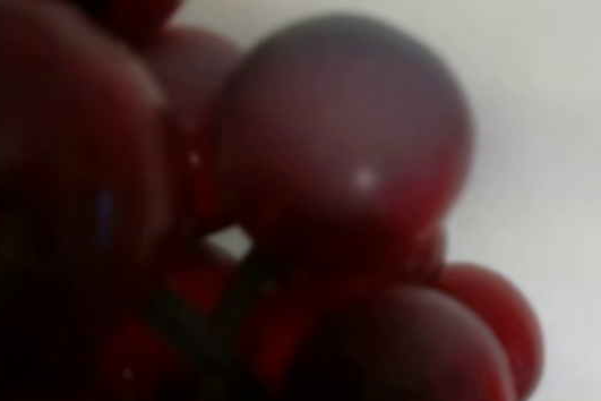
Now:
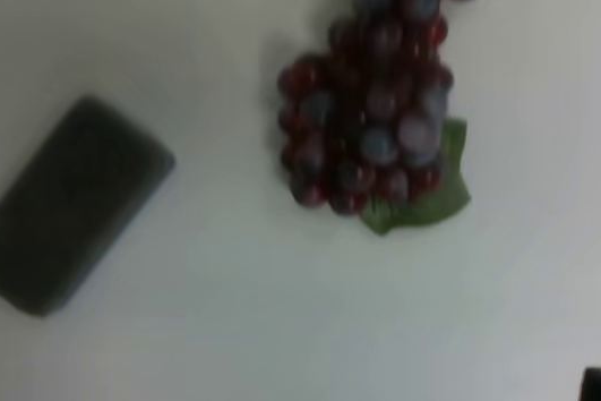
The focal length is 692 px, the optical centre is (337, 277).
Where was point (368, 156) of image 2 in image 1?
out of view
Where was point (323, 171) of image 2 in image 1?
out of view
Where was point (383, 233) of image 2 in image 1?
out of view
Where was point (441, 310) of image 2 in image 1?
out of view
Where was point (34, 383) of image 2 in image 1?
out of view
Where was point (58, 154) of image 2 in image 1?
out of view
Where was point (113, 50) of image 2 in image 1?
out of view
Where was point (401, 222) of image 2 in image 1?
out of view
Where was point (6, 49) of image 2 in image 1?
out of view
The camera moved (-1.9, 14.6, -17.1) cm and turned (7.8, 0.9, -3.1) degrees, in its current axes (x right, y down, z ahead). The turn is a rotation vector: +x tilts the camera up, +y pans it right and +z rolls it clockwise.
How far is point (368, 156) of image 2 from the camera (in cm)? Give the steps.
In image 1: out of view, so can't triangulate
Depth by eye ≈ 31.1 cm
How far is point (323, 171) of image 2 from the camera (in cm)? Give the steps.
In image 1: out of view, so can't triangulate
Depth by eye ≈ 33.0 cm
